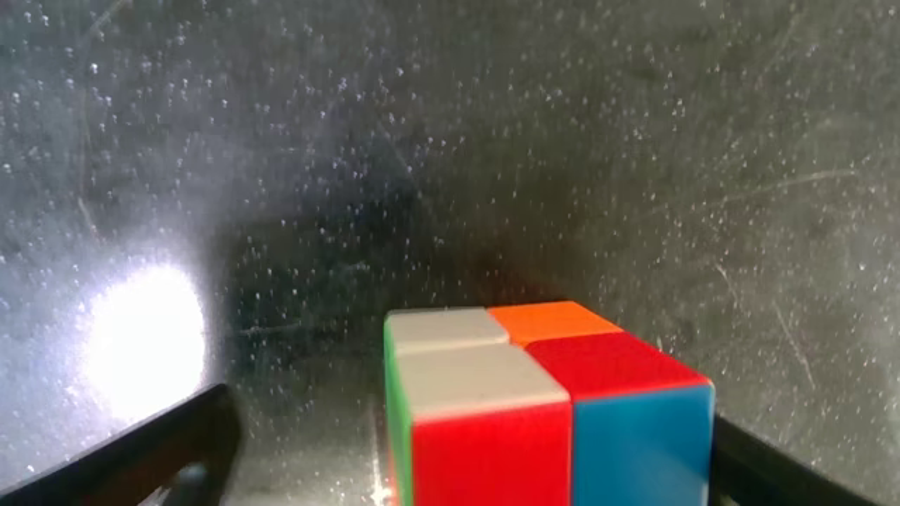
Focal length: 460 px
- Does the cube located at <641, 399> sit on the left-hand side of the gripper in this picture? Reply YES or NO.
- NO.
